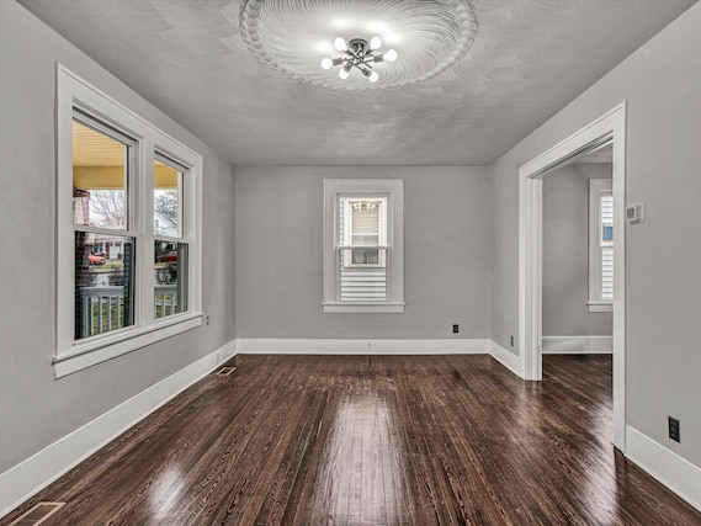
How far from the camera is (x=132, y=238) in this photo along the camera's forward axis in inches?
132

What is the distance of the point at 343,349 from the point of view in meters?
5.71

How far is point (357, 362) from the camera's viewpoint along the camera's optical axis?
5.20m

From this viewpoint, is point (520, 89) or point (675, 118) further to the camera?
point (520, 89)

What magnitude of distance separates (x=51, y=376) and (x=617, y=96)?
384 cm

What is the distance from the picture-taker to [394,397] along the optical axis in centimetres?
384

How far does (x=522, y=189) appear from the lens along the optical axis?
4428mm

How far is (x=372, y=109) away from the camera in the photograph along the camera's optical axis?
3.50 m

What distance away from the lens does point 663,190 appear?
7.61 feet

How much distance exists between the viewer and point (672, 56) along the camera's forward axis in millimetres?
2231

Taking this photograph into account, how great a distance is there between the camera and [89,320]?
2.91 meters

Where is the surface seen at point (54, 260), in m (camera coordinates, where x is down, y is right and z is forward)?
(-0.01, -1.67, 2.48)

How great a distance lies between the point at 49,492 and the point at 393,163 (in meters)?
4.57

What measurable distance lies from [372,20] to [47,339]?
2.42 metres

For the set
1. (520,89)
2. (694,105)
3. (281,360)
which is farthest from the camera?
(281,360)

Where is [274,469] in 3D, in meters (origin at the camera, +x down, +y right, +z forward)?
(1.21, -0.44, 2.51)

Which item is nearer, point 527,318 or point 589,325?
point 527,318

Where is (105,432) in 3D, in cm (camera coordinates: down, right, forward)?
(114, -163, 291)

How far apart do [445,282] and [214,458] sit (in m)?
3.82

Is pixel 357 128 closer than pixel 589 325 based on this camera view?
Yes

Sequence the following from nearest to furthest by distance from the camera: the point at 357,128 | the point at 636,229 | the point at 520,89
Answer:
1. the point at 636,229
2. the point at 520,89
3. the point at 357,128

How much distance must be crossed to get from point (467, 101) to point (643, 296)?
190 centimetres

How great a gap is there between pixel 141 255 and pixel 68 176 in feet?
3.20
